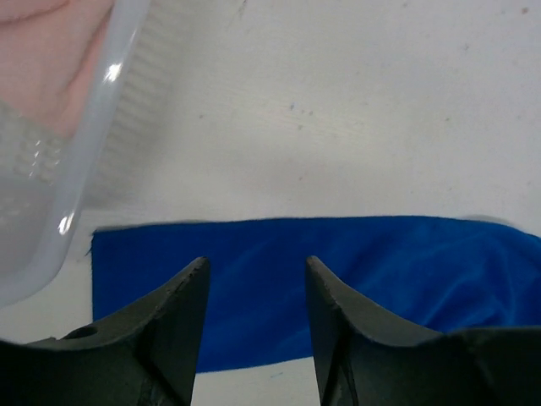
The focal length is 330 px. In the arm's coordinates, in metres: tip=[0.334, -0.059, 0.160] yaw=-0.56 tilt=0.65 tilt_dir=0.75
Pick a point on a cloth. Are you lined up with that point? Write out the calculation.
Cloth: at (51, 38)
Where the gripper would land if lowered straight down: (231, 197)
Error right in the image ≈ -0.122 m
Error up in the image ≈ 0.118 m
Image right, in the arm's axes = (cos(yaw), sin(yaw)) = (cos(-0.56), sin(-0.56)) = (0.847, -0.531)
Image up, in the arm's axes = (-sin(yaw), cos(yaw)) = (0.531, 0.847)
Move = error right × image right + error up × image up = -0.122 × (0.847, -0.531) + 0.118 × (0.531, 0.847) = (-0.041, 0.165) m
Target = tip + move = (0.334, -0.059) + (-0.041, 0.165) = (0.293, 0.106) m
Length of the move = √((-0.041)² + 0.165²) = 0.170 m
Lined up (within 0.02 m)? 0.170 ≥ 0.02, so no
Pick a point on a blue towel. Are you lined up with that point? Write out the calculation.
Blue towel: at (445, 274)
Where the gripper would land if lowered straight down: (231, 197)
Error right in the image ≈ 0.229 m
Error up in the image ≈ -0.091 m
Image right, in the arm's axes = (cos(yaw), sin(yaw)) = (cos(-0.56), sin(-0.56)) = (0.847, -0.531)
Image up, in the arm's axes = (-sin(yaw), cos(yaw)) = (0.531, 0.847)
Move = error right × image right + error up × image up = 0.229 × (0.847, -0.531) + (-0.091) × (0.531, 0.847) = (0.146, -0.199) m
Target = tip + move = (0.334, -0.059) + (0.146, -0.199) = (0.480, -0.258) m
Length of the move = √(0.146² + (-0.199)²) = 0.247 m
Lined up (within 0.02 m)? 0.247 ≥ 0.02, so no
